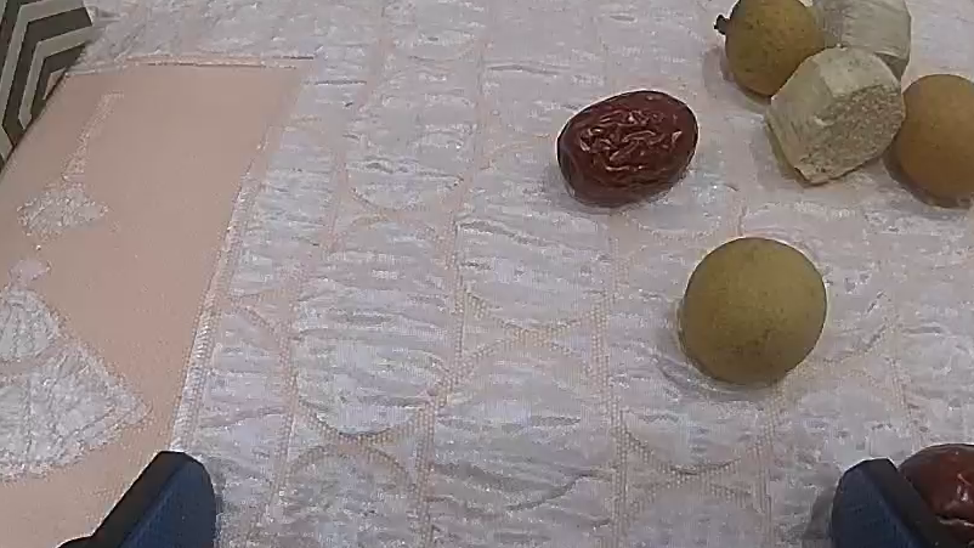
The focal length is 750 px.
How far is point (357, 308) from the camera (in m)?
0.133
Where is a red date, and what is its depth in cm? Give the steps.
Pixel: (623, 150)
Opposite edges: (614, 96), (643, 197)
Apparent span = sqrt((643 - 614)^2 + (197 - 96)^2) = 105 px
True span: about 2.0 cm
Depth = focal length * true span / apparent span = 750 * 2.0 / 105 = 14.3 cm
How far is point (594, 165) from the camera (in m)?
0.139
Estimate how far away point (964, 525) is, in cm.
9.3
